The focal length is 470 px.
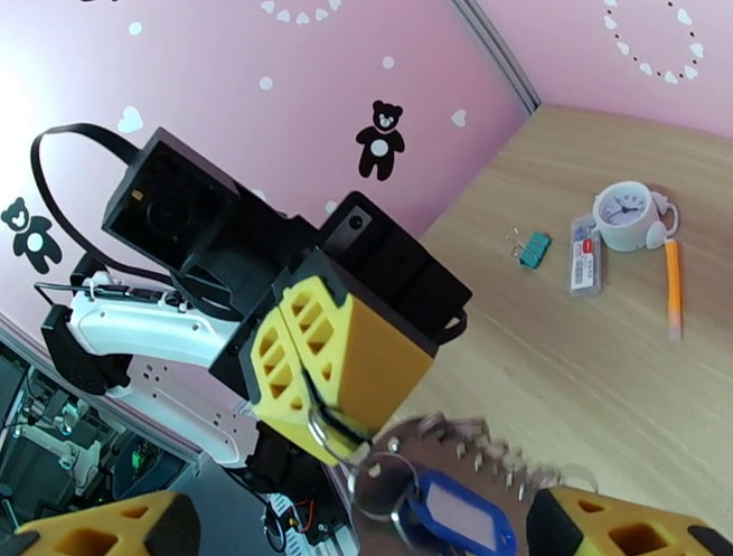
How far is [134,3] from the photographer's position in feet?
1.995

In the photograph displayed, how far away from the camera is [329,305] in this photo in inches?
5.65

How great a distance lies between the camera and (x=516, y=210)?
2.375 ft

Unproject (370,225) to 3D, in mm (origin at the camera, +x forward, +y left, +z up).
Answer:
(195, -2, 22)

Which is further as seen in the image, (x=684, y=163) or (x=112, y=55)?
(x=112, y=55)

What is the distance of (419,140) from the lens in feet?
2.880

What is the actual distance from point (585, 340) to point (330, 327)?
1.464 ft

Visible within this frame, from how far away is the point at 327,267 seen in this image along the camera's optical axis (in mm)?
156

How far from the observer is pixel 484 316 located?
2.086 feet

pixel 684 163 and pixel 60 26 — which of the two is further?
pixel 60 26

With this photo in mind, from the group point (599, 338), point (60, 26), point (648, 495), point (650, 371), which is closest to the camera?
point (648, 495)

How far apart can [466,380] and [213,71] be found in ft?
2.049

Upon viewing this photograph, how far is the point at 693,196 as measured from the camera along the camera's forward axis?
1.614 ft

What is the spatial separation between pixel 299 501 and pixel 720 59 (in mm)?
831

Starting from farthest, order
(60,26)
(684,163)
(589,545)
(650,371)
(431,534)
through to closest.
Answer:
(60,26) → (684,163) → (650,371) → (431,534) → (589,545)

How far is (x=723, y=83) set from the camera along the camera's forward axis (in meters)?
0.435

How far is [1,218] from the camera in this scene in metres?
0.630

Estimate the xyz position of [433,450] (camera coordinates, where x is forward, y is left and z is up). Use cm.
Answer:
(11.9, -1.8, -4.6)

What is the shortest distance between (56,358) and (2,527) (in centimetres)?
350.6

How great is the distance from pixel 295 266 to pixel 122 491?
1.052m

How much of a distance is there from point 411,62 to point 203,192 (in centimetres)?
76.8

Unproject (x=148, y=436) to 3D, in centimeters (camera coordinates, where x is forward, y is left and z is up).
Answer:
(83.3, 43.9, -31.9)

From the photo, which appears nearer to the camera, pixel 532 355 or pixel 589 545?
pixel 589 545
